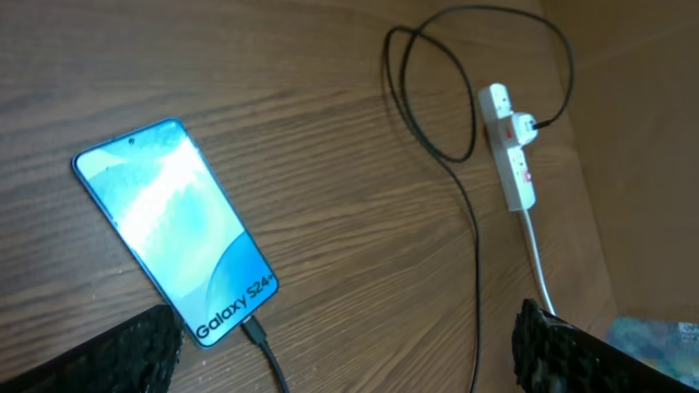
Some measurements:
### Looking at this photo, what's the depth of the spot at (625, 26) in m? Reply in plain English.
Maybe 0.749 metres.

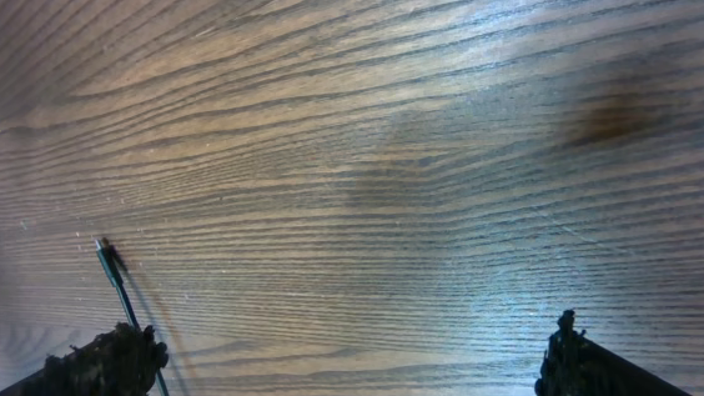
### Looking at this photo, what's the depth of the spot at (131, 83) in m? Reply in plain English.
Maybe 0.210 metres.

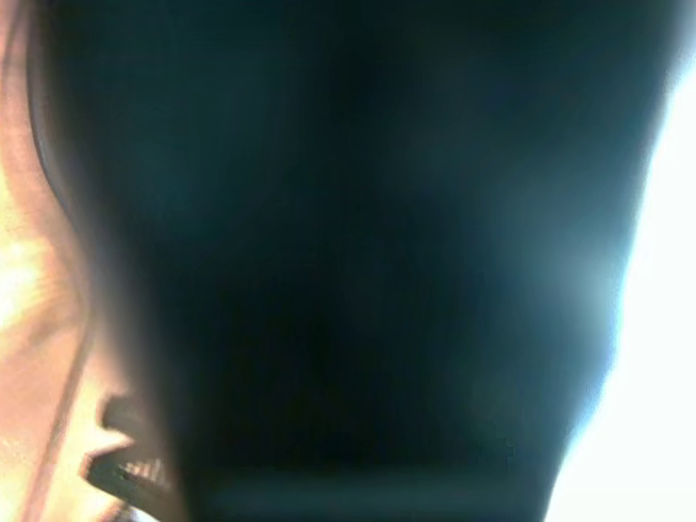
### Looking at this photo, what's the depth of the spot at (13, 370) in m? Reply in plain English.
Maybe 0.340 metres.

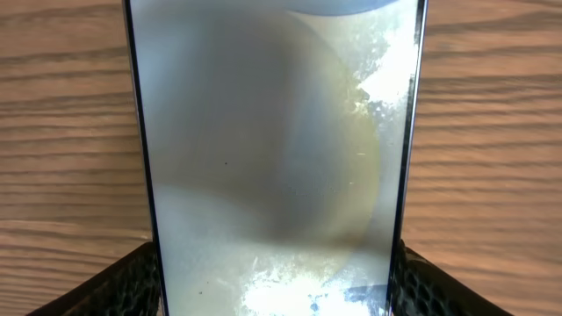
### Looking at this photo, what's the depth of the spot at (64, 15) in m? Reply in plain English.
Maybe 0.110 metres.

